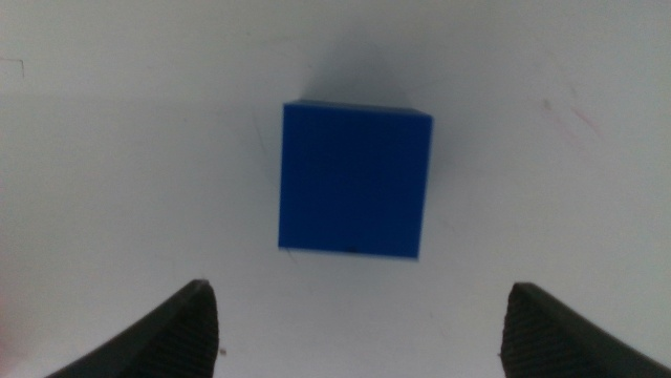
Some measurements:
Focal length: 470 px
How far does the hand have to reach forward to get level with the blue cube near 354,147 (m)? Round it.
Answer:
0.05 meters from the fingertips.
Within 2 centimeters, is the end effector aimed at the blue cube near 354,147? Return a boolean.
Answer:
False
